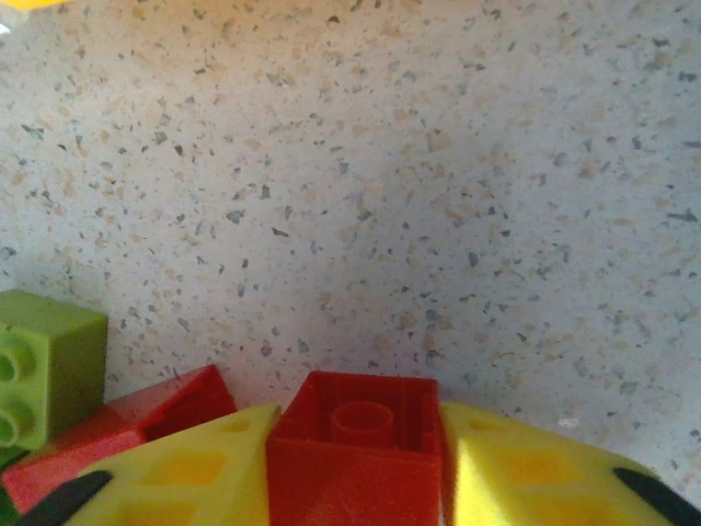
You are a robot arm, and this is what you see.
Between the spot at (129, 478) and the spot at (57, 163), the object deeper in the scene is the spot at (57, 163).
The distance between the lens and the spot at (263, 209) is 10.3 centimetres.
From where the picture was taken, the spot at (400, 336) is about 10.2 centimetres away.
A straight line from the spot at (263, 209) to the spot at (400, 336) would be 4.5 centimetres long.
